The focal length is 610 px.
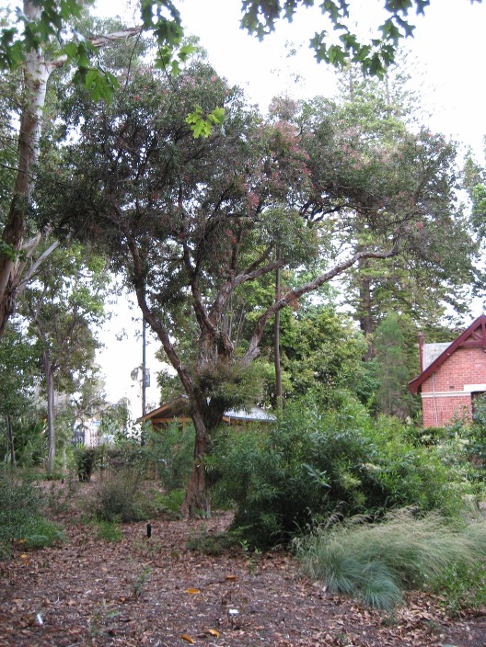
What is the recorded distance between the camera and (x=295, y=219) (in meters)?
12.3

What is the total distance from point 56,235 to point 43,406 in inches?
1032

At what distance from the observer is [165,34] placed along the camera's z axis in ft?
17.2

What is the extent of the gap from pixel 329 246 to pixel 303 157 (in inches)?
85.5

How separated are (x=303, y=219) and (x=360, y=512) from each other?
23.2ft

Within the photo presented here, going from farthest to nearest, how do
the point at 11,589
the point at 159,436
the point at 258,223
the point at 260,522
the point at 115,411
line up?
the point at 115,411
the point at 159,436
the point at 258,223
the point at 260,522
the point at 11,589

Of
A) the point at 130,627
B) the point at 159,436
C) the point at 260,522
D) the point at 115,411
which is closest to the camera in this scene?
the point at 130,627

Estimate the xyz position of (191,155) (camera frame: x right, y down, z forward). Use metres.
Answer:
(-0.96, -3.15, 11.36)

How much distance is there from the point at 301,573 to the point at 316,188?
9.25 m

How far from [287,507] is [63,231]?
23.6 feet

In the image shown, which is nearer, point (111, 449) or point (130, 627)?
point (130, 627)

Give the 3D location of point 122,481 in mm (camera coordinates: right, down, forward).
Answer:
(-2354, 3094, 11859)

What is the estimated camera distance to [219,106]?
11.2m

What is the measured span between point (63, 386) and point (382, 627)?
2828 cm

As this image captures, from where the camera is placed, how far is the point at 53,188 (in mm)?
11023

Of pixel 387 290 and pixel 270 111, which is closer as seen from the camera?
pixel 270 111

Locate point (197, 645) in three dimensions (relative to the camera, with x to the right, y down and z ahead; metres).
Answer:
(-0.33, 2.32, 4.34)

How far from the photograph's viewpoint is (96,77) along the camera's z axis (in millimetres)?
4797

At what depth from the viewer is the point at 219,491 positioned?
834 cm

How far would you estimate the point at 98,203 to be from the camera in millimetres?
11375

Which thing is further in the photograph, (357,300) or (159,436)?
(357,300)

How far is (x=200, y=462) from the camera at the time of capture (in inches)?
464

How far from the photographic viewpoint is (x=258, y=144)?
38.8ft
